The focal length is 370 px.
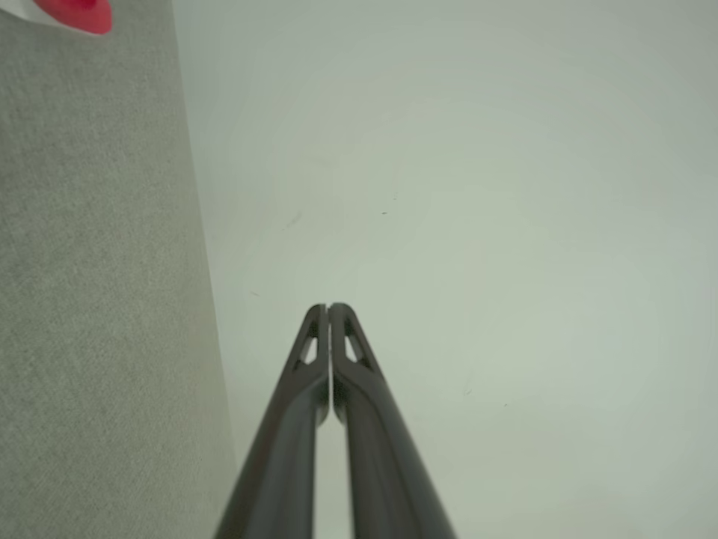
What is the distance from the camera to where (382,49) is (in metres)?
0.504

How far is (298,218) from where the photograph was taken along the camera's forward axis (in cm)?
62.1

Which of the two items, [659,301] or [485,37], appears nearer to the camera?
[485,37]

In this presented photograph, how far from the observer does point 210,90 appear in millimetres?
521

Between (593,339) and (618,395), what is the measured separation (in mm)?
158

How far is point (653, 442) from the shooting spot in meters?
0.826

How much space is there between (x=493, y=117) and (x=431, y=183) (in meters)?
0.124

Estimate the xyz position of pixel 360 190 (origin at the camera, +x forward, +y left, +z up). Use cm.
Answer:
(59.8, -0.1, 12.9)

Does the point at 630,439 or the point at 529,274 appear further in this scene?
the point at 630,439

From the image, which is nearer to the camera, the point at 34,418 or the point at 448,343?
the point at 34,418

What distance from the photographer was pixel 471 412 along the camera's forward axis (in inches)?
31.29

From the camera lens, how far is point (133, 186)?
0.209 metres

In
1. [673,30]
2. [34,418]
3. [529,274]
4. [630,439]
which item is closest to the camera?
[34,418]

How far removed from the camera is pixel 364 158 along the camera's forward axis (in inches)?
22.63

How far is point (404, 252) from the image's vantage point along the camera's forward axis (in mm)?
647

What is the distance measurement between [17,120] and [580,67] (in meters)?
0.619

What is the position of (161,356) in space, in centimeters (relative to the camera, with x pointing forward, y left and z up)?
(25.7, 14.4, -6.4)

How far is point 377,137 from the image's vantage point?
55.9cm

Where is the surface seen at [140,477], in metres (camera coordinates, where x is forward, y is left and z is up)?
(0.231, 0.145, -0.139)

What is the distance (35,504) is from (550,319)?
72.8 cm

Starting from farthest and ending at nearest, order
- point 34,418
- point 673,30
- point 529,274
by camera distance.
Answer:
point 529,274, point 673,30, point 34,418

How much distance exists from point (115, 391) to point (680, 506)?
1.255 m

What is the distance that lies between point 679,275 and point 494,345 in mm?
317
